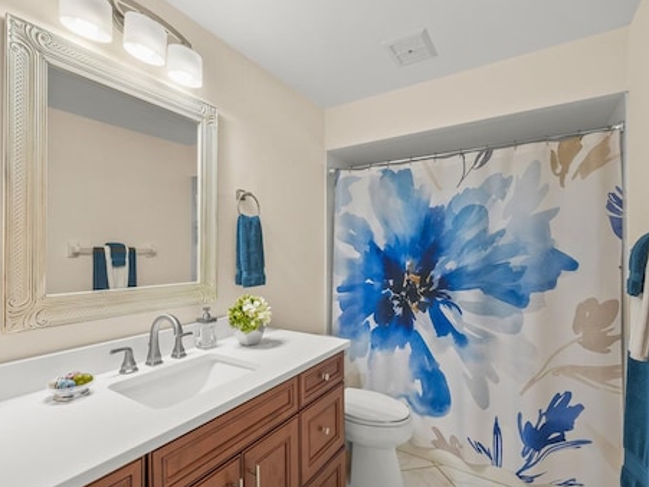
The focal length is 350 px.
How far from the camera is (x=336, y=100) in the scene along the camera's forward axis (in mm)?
2385

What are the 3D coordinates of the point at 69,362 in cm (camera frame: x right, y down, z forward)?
(-83, 39, 106)

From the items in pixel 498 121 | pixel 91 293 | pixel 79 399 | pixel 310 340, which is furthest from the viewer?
pixel 498 121

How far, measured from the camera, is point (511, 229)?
6.32 ft

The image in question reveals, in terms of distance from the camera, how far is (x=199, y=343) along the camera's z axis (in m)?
1.44

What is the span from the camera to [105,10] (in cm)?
115

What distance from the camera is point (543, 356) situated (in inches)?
72.1

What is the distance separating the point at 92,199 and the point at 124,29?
0.62 metres

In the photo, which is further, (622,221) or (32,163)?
(622,221)

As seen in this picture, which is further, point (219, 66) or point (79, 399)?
point (219, 66)

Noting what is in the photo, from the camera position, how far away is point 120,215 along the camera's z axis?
4.13 ft

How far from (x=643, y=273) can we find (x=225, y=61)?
1.85 m

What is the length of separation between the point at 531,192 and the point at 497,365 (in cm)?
94

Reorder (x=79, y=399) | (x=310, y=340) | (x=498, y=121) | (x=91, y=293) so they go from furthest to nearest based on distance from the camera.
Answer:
1. (x=498, y=121)
2. (x=310, y=340)
3. (x=91, y=293)
4. (x=79, y=399)

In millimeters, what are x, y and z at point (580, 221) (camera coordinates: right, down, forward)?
(1254, -102, 1794)

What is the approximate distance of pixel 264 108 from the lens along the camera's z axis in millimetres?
1966

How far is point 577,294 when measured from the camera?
178 centimetres

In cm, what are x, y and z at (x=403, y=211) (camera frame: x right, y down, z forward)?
(49, -20, 222)

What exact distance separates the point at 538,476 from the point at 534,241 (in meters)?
1.22

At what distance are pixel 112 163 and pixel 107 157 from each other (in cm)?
3

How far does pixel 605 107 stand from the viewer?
6.09ft

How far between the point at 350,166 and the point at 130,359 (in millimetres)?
2089

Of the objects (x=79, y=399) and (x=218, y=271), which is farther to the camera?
(x=218, y=271)
